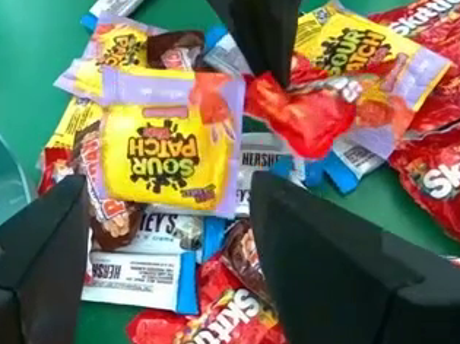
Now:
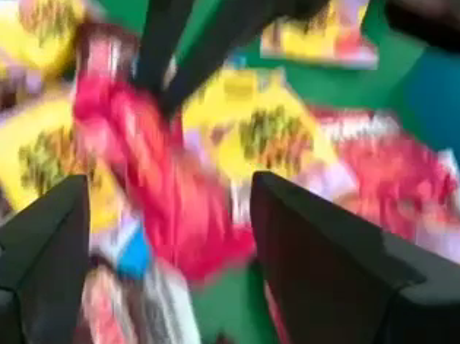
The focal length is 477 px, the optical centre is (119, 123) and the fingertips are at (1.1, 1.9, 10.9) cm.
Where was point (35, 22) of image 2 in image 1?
[112, 62]
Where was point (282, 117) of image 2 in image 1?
[351, 36]
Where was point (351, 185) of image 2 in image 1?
[444, 62]
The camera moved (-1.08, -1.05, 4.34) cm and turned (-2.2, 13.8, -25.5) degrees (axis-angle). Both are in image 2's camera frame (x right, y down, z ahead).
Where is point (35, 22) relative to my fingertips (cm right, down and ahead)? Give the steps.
Match in image 1: (112, 62)
Lens distortion: small
Corrected for the turn = (112, 62) rotated by (2.2, -13.8, 25.5) degrees = (30, 19)
Disparity in x = 30 − 35 = -5 px, too small to triangulate
Depth ≈ 30.0 cm
Right of the camera = (x − centre x) × depth / focal length = (35 − 119) × 30.0 / 477 = -5.3 cm
Down from the camera = (y − centre y) × depth / focal length = (22 − 123) × 30.0 / 477 = -6.4 cm
From the fingertips = (right, down, depth) − fingertips = (-5.3, -6.4, 30.0) − (1.1, 1.9, 10.9) = (-6.4, -8.3, 19.1) cm
Is that point where the fingertips would close? no
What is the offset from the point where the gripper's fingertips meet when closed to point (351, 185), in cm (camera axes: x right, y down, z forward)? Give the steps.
Match in image 1: (444, 62)
Lens distortion: small
Corrected for the turn = (444, 62) rotated by (2.2, -13.8, 25.5) degrees = (299, 158)
Disparity in x = 299 − 351 = -52 px
Pixels from centre = 299 − 119 = 180 px
Depth = (focal length × move right − pixels from centre × move ahead) / disparity = (477 × (-1.08) − 180 × 4.34) / (-52) = (-515.16 − 781.2) / (-52) = -1296.36 / (-52) = 24.9 cm
Right of the camera = (x − centre x) × depth / focal length = (351 − 119) × 24.9 / 477 = 12.1 cm
Down from the camera = (y − centre y) × depth / focal length = (185 − 123) × 24.9 / 477 = 3.2 cm
From the fingertips = (right, down, depth) − fingertips = (12.1, 3.2, 24.9) − (1.1, 1.9, 10.9) = (11.0, 1.3, 14.0) cm
Is that point where the fingertips would close? no
